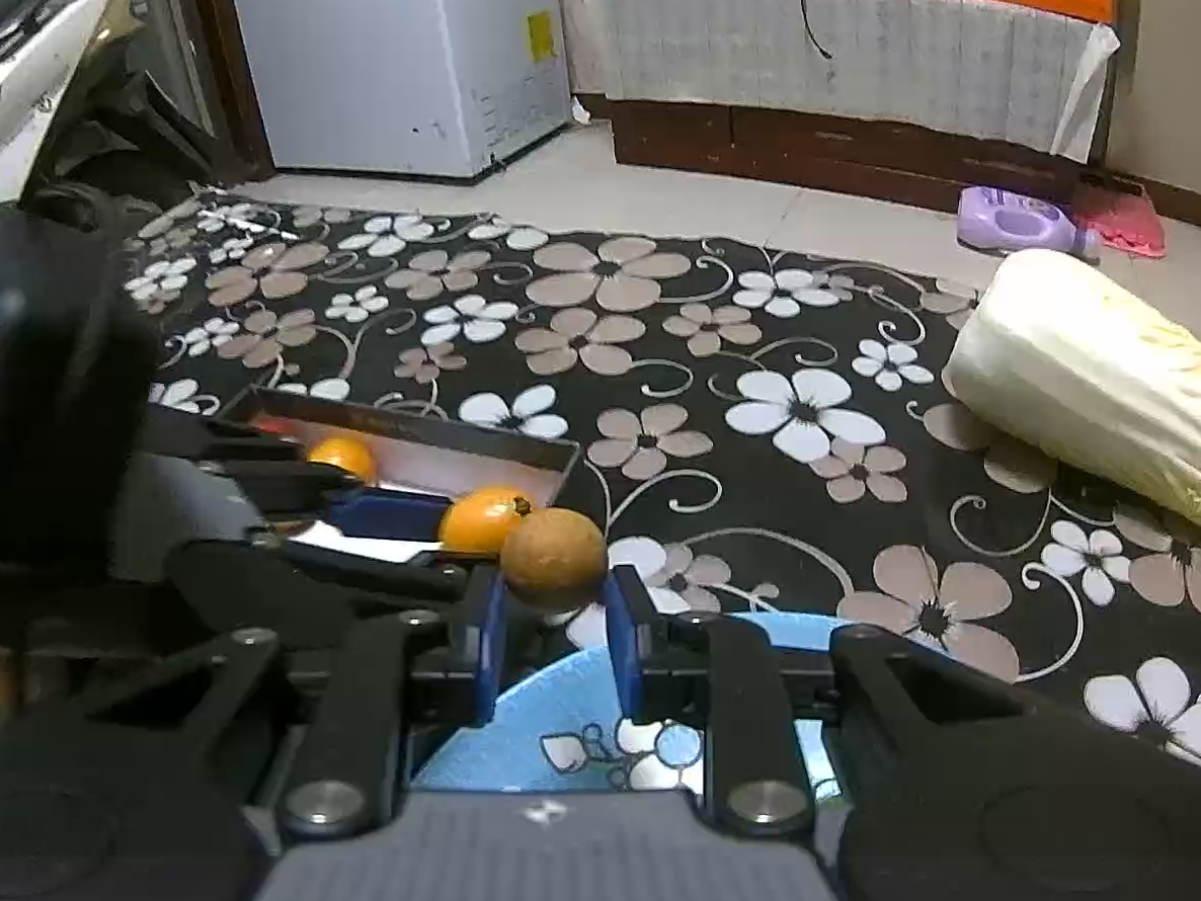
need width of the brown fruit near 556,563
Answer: 2.1 centimetres
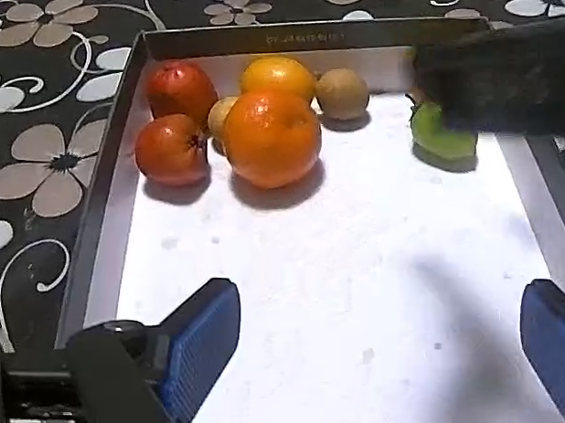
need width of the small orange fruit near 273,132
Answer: 4.0 centimetres
